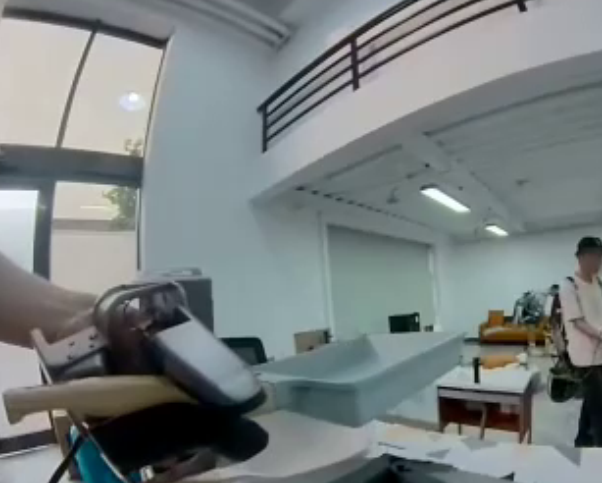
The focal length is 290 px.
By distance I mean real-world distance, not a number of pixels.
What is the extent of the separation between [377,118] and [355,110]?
27.5 cm

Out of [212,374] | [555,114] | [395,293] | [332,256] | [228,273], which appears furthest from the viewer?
[395,293]

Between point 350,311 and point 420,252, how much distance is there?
2499 mm

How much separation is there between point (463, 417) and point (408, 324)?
120.60 inches

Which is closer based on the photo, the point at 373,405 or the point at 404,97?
the point at 373,405

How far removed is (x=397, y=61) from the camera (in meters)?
2.487

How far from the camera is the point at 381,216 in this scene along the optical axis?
5.324 metres

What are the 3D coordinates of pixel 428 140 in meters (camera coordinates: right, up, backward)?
(1.207, 1.057, -2.740)

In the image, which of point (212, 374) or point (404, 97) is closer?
point (212, 374)

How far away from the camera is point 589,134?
2.115 metres

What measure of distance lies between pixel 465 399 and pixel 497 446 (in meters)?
1.557

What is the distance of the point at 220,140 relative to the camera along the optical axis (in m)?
3.805

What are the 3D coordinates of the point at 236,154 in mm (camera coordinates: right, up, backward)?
(-837, 1111, -3900)

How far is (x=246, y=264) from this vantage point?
369.1cm

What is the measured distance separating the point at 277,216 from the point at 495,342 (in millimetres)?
5082

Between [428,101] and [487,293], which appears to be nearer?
[428,101]

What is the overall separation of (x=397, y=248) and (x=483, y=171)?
2.536 metres

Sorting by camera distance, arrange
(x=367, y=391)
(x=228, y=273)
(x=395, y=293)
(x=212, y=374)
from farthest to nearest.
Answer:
(x=395, y=293), (x=228, y=273), (x=367, y=391), (x=212, y=374)

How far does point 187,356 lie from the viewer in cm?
15.9

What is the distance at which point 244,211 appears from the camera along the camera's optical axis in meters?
3.826

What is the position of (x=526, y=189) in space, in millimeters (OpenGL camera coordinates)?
(3317, 966, -3641)

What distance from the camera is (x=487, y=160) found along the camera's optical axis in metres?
3.091

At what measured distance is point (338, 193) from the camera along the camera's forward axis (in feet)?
14.886
